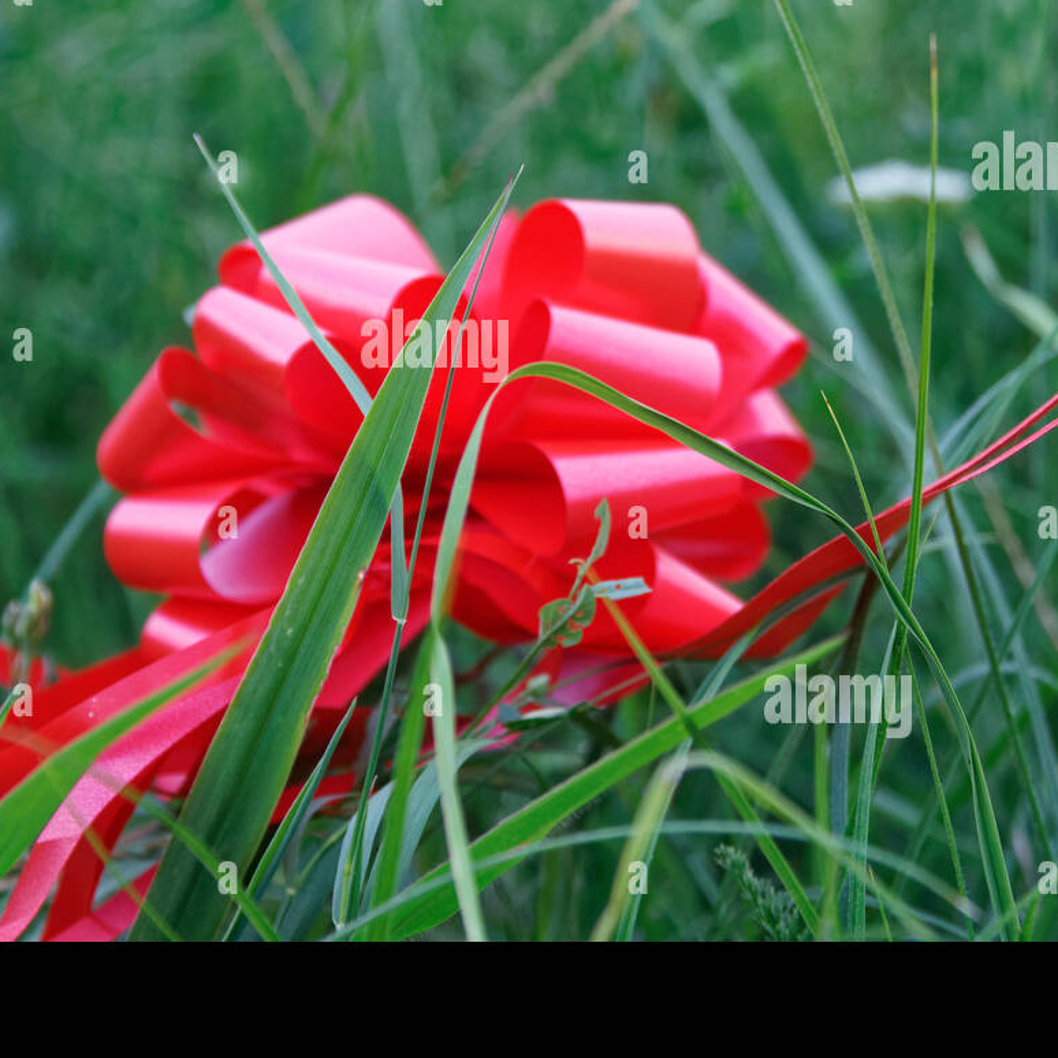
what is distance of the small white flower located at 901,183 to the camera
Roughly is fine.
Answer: 888 millimeters
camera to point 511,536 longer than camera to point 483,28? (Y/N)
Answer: N
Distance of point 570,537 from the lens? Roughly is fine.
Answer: 661 millimeters
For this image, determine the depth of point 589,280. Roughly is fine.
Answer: 706 millimeters
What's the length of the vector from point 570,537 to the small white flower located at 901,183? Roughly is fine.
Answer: 302 millimeters
